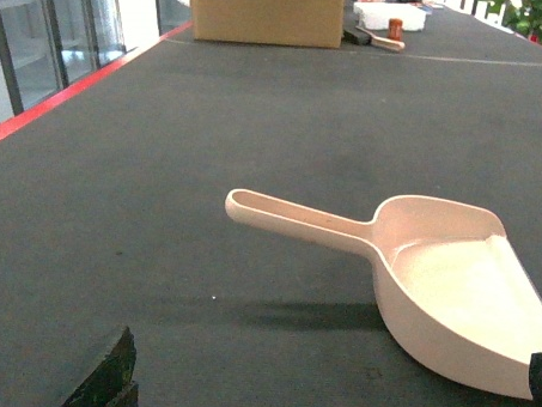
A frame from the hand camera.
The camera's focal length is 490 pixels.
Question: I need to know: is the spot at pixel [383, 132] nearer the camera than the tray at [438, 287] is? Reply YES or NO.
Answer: NO

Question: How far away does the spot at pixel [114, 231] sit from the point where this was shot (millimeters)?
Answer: The camera is 515 mm from the spot at pixel [114, 231].

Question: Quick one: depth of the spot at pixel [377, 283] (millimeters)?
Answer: 369 mm.

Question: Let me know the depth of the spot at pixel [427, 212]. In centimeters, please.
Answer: Estimated at 48.3 cm.

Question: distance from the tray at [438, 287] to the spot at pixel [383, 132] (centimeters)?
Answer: 43.0 cm or so.

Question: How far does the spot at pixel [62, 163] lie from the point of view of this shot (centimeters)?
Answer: 67.4 cm, roughly.

